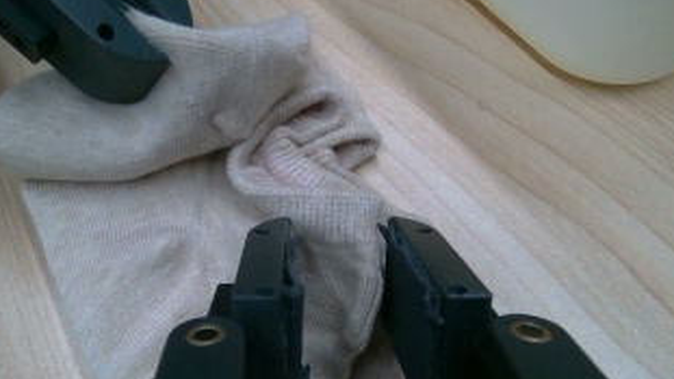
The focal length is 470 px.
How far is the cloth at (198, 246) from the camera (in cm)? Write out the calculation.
True size ~ 7.8 cm
Opposite edges: (60, 311), (353, 175)
Size in pixels = sqrt((353 - 60)**2 + (311 - 175)**2) = 323 px
Distance = focal length * true size / size in pixels = 470 * 7.8 / 323 = 11.3 cm
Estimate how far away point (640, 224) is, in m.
0.12
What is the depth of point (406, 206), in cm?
12.5
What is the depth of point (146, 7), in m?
0.08
